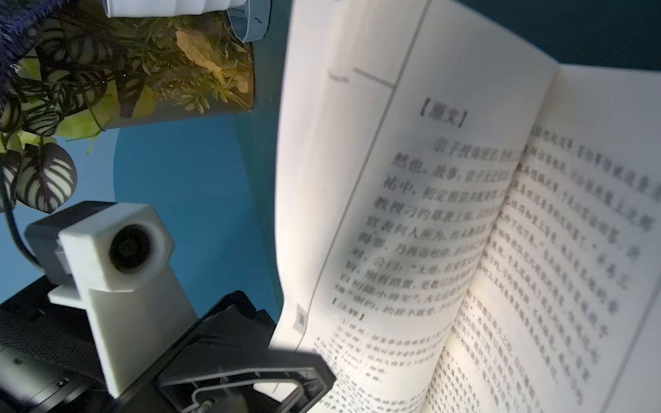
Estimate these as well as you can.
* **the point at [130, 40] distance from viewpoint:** 41.6 centimeters
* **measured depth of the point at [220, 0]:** 35.8 centimeters
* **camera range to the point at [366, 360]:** 13.5 centimeters
